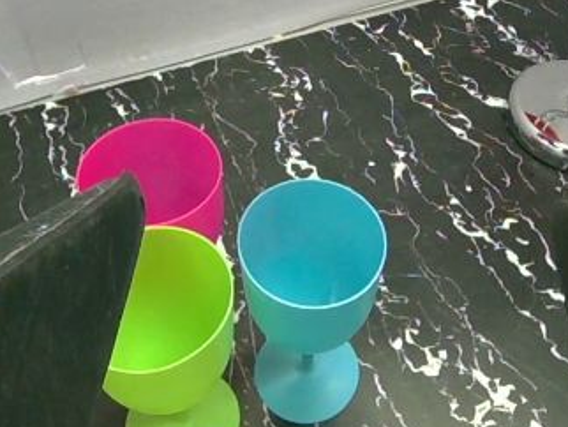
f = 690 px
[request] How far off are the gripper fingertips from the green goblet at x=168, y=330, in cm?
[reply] 28.8
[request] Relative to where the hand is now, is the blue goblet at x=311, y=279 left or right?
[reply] left
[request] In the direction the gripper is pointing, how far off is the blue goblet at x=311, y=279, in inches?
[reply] 4.8
